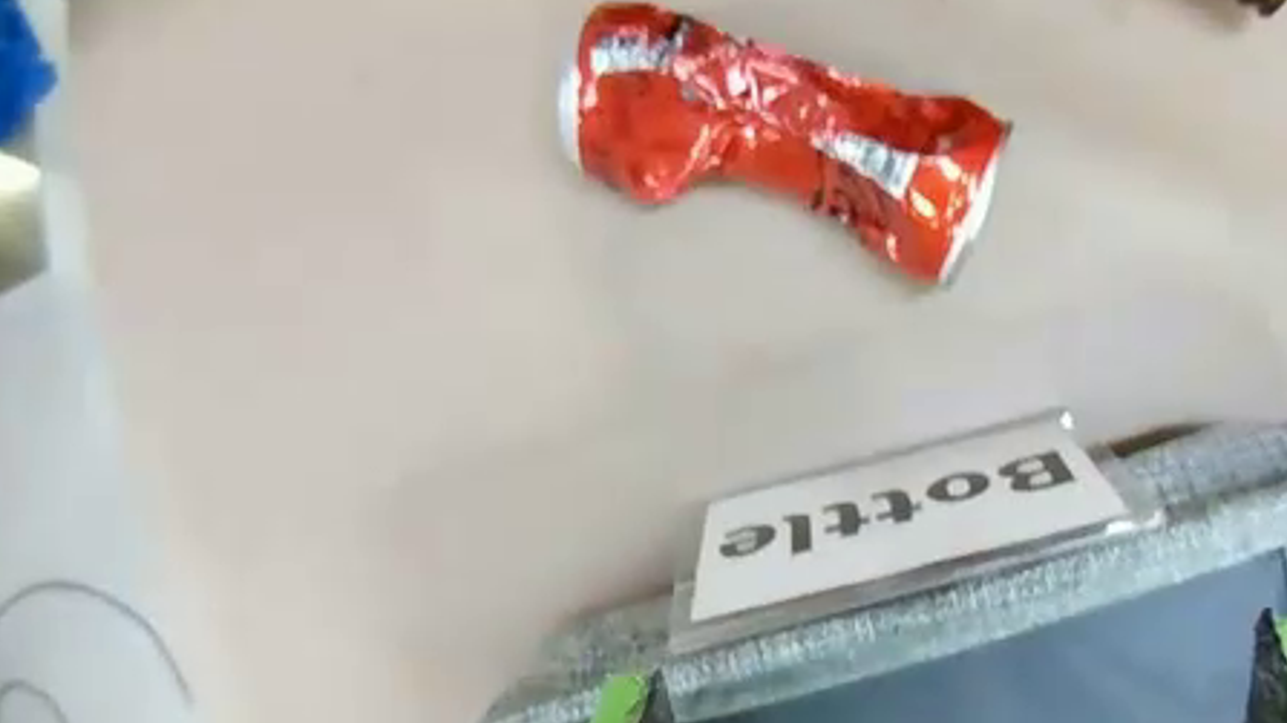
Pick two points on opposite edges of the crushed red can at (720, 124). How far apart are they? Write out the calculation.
Actual span ~ 11.9 cm
Opposite edges: (565, 78), (986, 205)
Span in pixels = sqrt((986 - 565)**2 + (205 - 78)**2) = 440 px
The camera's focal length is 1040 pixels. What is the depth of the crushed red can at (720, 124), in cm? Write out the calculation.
Distance = focal length * actual span / span in pixels = 1040 * 11.9 / 440 = 28.1 cm
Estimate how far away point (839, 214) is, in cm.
29.5
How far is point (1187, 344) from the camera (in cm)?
30.9
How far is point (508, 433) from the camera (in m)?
0.320
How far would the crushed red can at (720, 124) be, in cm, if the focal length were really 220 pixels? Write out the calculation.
Distance = focal length * actual span / span in pixels = 220 * 11.9 / 440 = 6.0 cm
